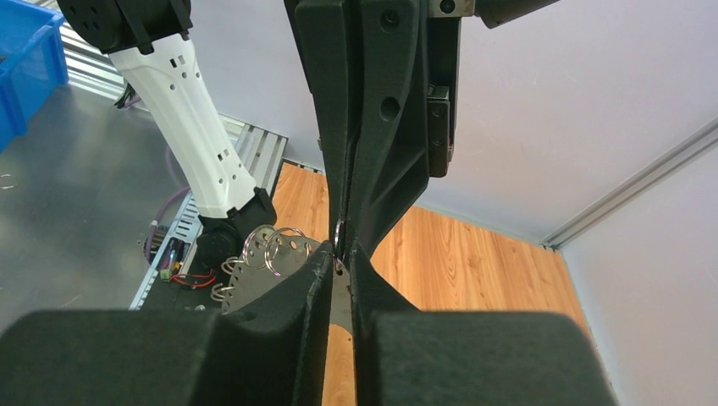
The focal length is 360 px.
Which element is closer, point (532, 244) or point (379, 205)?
point (379, 205)

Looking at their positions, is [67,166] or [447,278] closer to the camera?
[67,166]

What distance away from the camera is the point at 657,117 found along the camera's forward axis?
0.67m

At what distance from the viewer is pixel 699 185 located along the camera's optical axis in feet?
2.22

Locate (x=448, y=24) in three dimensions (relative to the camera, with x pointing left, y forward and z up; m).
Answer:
(-0.040, 0.157, 0.076)

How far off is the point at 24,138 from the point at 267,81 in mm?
383

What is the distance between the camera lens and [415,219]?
77.1cm

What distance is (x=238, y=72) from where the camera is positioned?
66.9 cm

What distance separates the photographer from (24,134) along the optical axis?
1.796 feet

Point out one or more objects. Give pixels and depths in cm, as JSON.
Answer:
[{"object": "blue bin", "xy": [25, 59], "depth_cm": 52.1}]

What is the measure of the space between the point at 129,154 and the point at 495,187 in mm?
733

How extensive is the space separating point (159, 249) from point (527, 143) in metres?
0.69

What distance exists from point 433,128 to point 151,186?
540 mm

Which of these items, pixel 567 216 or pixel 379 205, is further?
pixel 567 216

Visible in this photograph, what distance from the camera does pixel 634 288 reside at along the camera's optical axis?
73.0 centimetres

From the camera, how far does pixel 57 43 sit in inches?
22.76

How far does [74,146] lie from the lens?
1.865ft

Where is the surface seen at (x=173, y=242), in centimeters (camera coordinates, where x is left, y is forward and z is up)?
(27.0, 53.7, -6.1)
